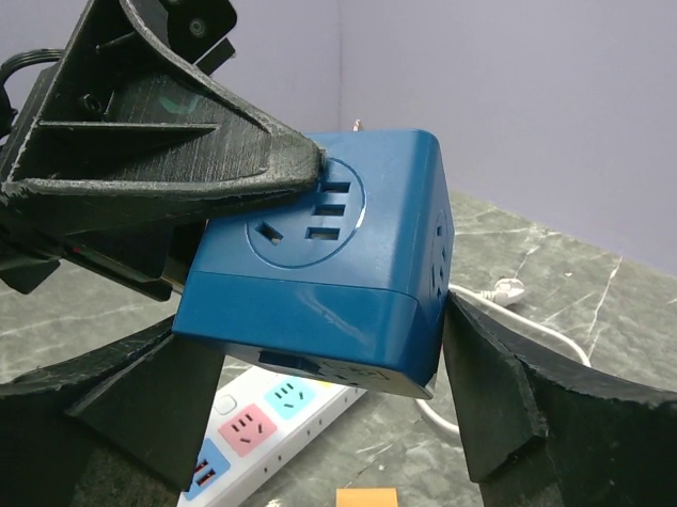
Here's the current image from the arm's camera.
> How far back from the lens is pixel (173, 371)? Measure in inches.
around 4.1 inches
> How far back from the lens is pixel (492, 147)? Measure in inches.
around 25.5 inches
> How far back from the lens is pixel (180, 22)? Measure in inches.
around 7.8 inches
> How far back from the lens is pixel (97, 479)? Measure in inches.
around 3.0 inches
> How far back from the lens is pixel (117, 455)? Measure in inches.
around 3.2 inches
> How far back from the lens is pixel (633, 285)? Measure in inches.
around 19.9 inches
